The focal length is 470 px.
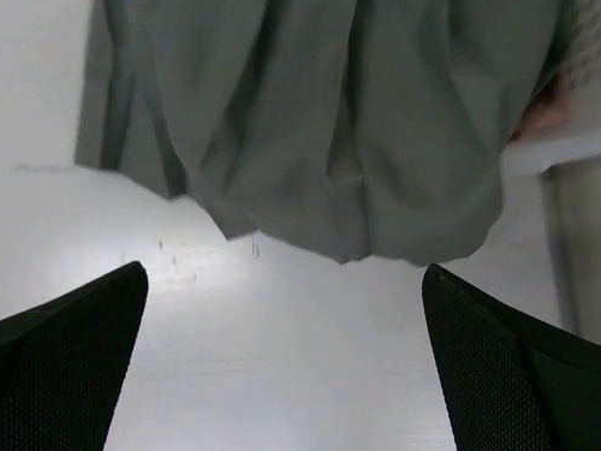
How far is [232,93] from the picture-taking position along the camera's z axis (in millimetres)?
288

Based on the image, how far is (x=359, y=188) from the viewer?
10.17 inches

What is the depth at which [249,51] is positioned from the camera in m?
0.29

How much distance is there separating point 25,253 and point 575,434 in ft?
1.51

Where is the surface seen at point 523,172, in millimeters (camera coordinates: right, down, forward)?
(131, -31, 275)

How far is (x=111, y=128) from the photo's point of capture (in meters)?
0.39

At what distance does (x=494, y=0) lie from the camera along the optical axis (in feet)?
0.85

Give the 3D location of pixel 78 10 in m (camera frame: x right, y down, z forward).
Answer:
(-0.206, -0.200, 0.428)

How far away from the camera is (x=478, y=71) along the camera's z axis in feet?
0.78

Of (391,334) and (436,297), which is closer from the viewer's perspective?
(436,297)

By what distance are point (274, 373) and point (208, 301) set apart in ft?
0.27

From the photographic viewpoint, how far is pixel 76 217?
0.42 metres

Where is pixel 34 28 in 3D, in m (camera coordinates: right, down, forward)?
(-0.250, -0.185, 0.434)

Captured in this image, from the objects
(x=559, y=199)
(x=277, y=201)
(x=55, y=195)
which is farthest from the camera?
(x=55, y=195)

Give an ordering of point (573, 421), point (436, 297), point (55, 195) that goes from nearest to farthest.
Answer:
point (573, 421) < point (436, 297) < point (55, 195)

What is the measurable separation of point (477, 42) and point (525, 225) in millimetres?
180

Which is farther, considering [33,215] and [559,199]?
[33,215]

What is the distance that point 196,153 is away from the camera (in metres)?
0.29

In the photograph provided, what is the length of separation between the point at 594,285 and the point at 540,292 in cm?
3.8

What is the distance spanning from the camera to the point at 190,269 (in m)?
0.41

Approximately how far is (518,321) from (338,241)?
191mm

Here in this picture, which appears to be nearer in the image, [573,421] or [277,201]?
[573,421]

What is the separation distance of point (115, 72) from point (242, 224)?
17.8cm
